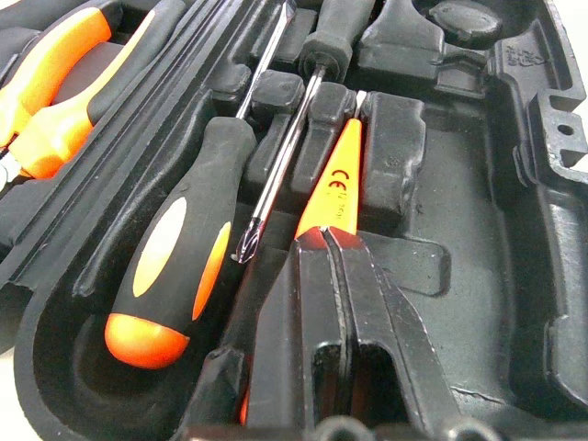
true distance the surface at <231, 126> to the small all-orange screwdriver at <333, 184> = 4 cm
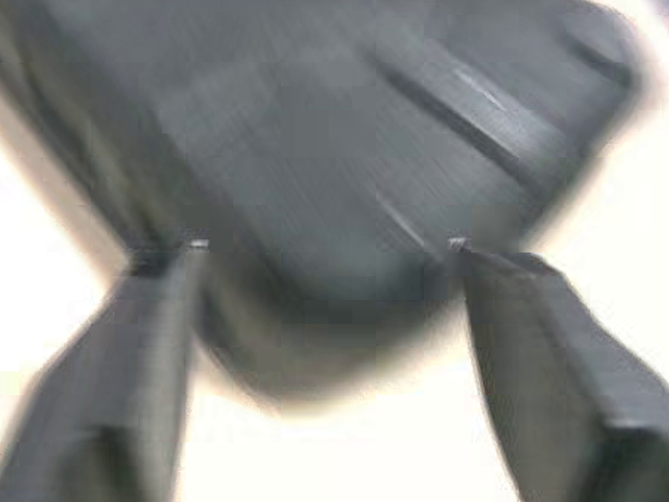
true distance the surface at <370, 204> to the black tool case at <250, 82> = 4 cm
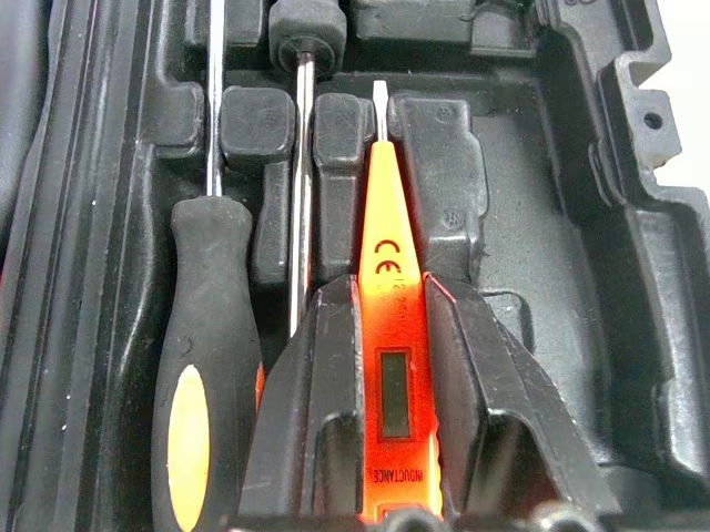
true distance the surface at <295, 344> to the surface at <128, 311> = 4 cm
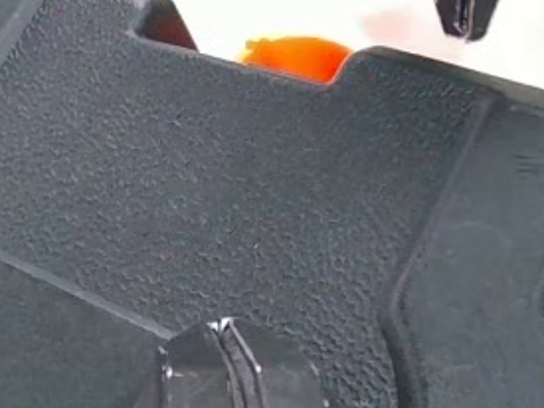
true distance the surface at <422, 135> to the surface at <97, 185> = 5 cm
